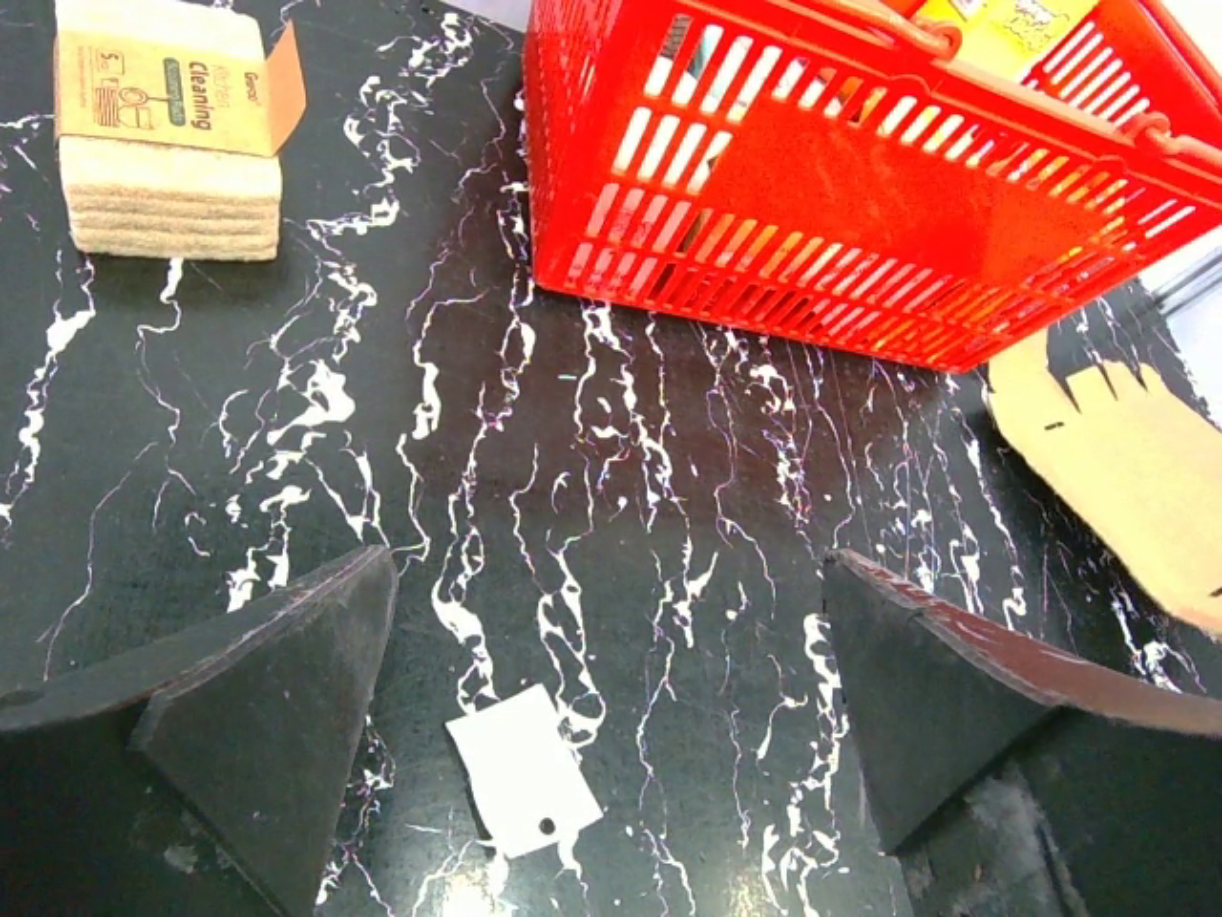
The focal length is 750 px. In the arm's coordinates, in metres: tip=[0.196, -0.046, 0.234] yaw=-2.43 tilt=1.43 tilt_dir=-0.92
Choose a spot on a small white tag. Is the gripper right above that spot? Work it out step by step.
Small white tag: at (526, 774)
Spot straight below the gripper: (418, 759)
Offset right in the image ≈ 0.049 m
Offset up in the image ≈ -0.004 m
Image right, in the arm's axes = (cos(yaw), sin(yaw)) = (cos(-2.43), sin(-2.43)) = (-0.757, -0.653)
Image up, in the arm's axes = (-sin(yaw), cos(yaw)) = (0.653, -0.757)
Move = offset right × image right + offset up × image up = 0.049 × (-0.757, -0.653) + (-0.004) × (0.653, -0.757) = (-0.040, -0.029) m
Goal = tip + move = (0.196, -0.046) + (-0.040, -0.029) = (0.156, -0.075) m
Length of the move = √((-0.040)² + (-0.029)²) = 0.049 m
Lined up (within 0.02 m)? 0.049 ≥ 0.02, so no
